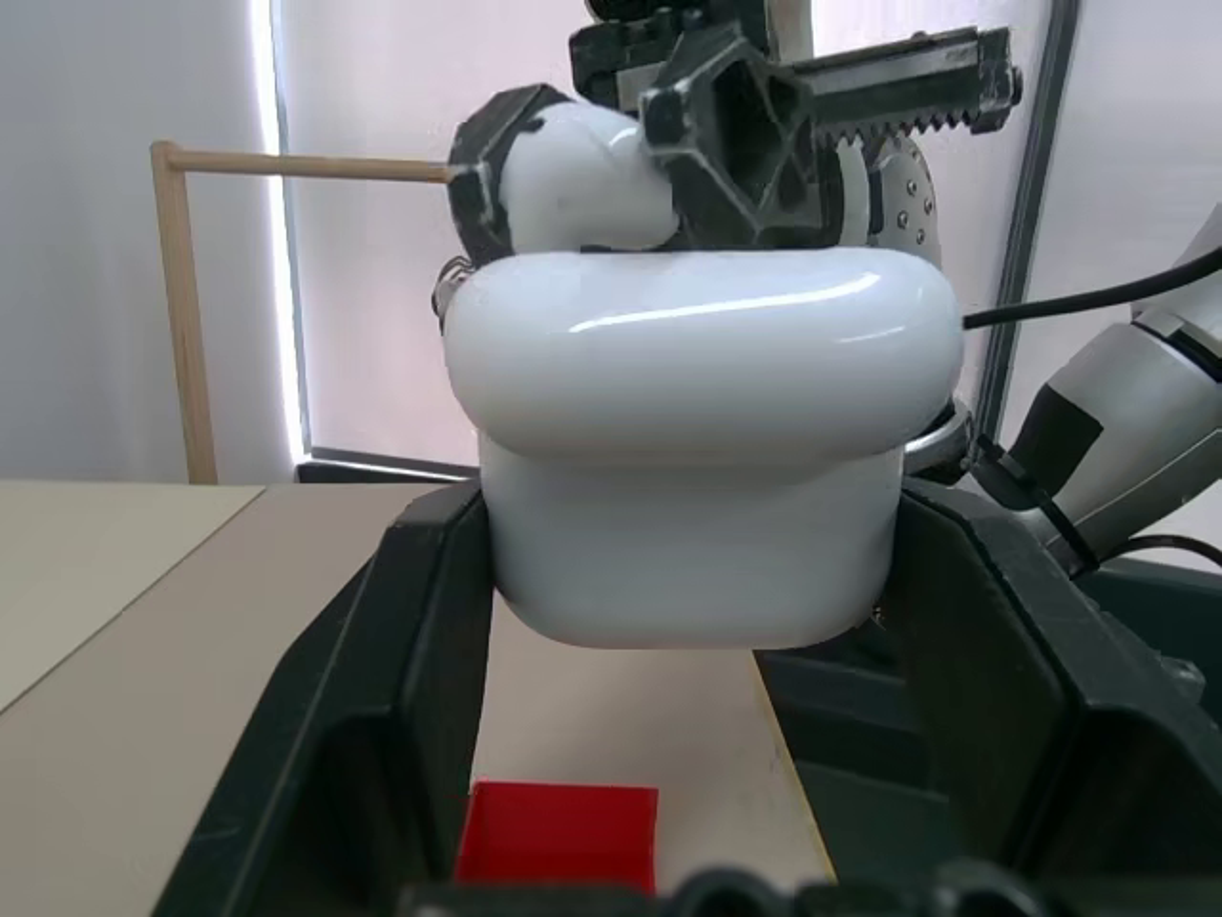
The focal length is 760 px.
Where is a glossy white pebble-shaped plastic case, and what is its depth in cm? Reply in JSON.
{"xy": [697, 419], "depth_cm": 7.3}
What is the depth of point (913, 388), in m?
0.072
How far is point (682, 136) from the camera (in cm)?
7.9
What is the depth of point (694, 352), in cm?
7.1
